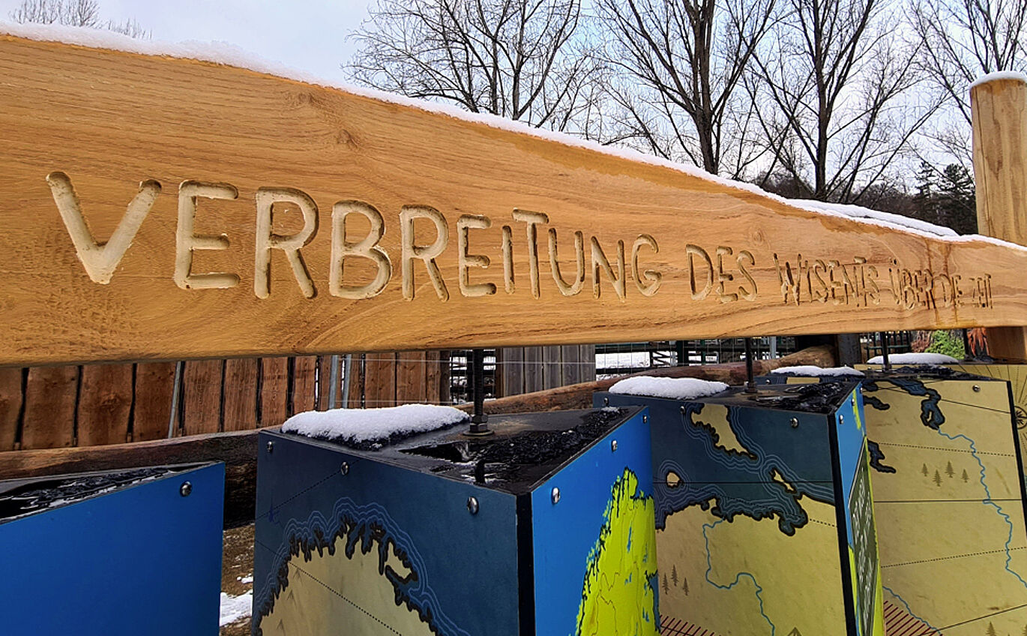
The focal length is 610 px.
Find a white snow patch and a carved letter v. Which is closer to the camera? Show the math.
White snow patch: pixel (374, 422), depth ~ 71.7 cm
Carved letter v: pixel (85, 238), depth ~ 42.5 cm
Depths: 42.5 < 71.7
Closer to the camera: carved letter v
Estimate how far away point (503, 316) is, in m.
0.539
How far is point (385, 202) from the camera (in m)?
0.493
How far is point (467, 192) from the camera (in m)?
0.523
